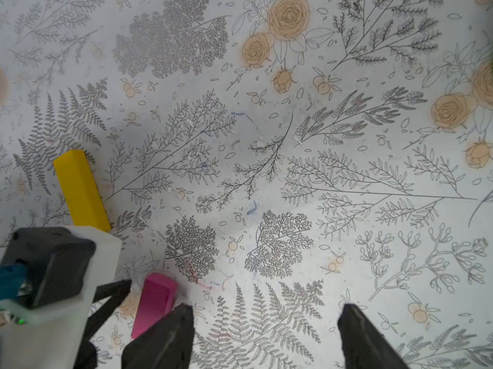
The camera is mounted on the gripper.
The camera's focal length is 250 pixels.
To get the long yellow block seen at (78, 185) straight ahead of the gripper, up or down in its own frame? down
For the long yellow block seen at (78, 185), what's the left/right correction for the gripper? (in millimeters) left by 203
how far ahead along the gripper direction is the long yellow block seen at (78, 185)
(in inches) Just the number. 6.6
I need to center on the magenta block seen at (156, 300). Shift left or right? left
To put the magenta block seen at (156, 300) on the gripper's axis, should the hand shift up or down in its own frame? down
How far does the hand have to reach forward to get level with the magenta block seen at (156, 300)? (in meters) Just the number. 0.108
